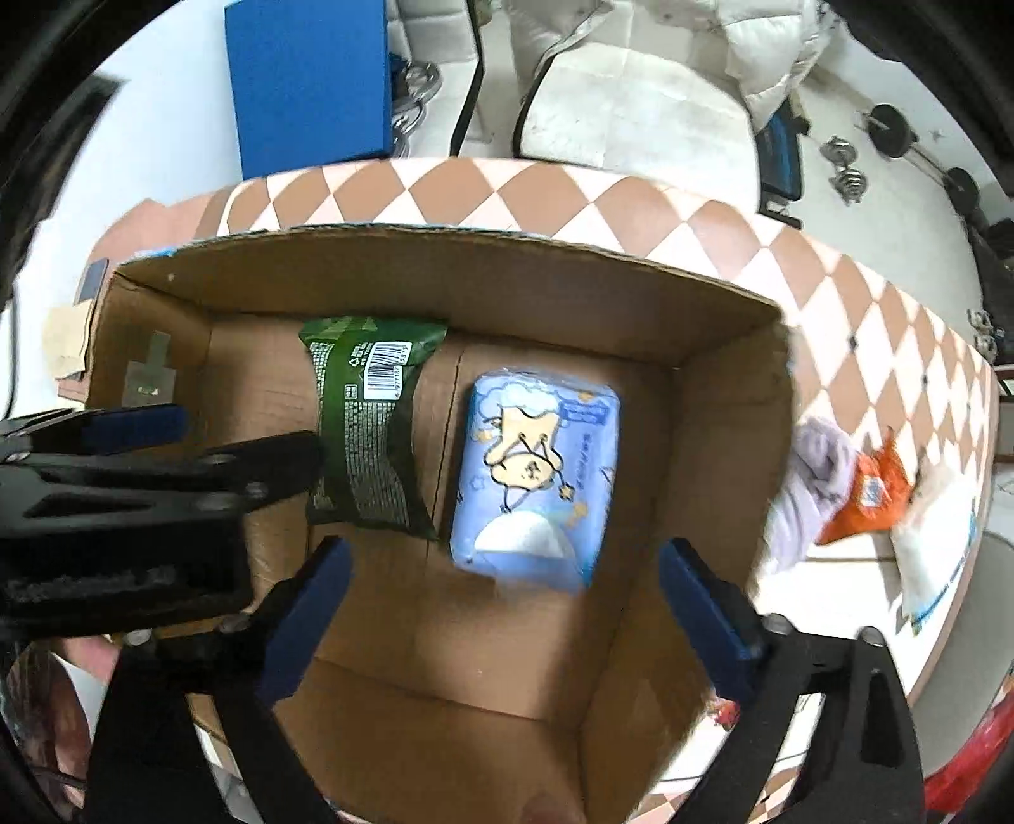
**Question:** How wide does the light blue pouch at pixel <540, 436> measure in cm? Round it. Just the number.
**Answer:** 7

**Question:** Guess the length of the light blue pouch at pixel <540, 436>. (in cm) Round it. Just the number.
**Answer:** 10

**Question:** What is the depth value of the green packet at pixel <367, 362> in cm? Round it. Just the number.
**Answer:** 16

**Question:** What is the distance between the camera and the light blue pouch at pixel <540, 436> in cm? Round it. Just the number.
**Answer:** 17

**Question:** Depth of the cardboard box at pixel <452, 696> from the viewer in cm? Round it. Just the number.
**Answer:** 21

